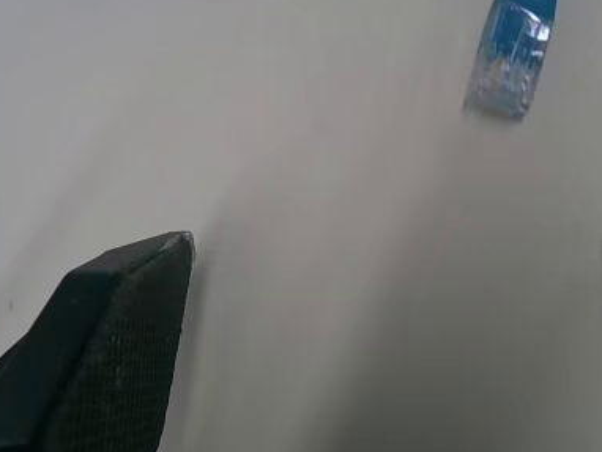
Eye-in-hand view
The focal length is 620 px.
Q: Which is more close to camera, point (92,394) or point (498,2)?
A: Point (92,394) is closest.
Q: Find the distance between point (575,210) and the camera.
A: Point (575,210) sits about 11 centimetres away.
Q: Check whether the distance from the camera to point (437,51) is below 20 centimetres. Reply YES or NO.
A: YES
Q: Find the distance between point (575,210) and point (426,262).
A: approx 3 centimetres
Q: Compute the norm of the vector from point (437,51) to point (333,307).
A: That's roughly 6 centimetres.
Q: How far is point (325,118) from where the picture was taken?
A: Roughly 12 centimetres from the viewpoint.
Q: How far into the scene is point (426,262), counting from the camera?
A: Looks like 11 centimetres.
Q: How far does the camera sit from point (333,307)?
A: Close to 11 centimetres.
